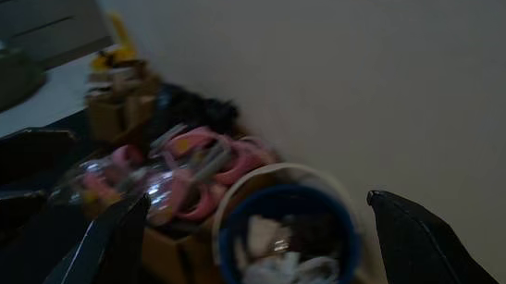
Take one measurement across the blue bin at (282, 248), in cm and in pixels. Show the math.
Physical size: about 26.6 cm
Edges: (221, 251), (359, 246)
Size in pixels = sqrt((359 - 221)^2 + (251 - 246)^2) = 138 px
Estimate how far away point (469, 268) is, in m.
0.073
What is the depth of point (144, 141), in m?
1.024
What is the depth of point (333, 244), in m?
0.729
